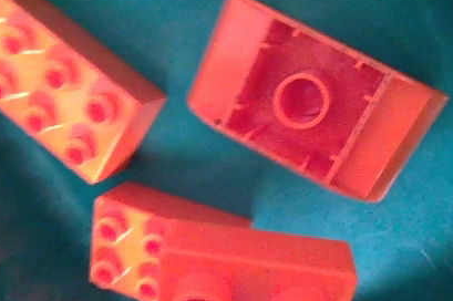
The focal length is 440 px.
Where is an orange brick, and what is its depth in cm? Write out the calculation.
Pixel: (13, 47)
Endpoints: (8, 116), (79, 27)
Size in the image = √((79 - 8)² + (116 - 27)²) = 114 px
True size ≈ 3.6 cm
Depth = focal length × true size / size in the image = 440 × 3.6 / 114 = 13.9 cm
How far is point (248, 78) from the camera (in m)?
0.108
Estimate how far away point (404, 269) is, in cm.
13.5
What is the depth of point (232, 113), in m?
0.112
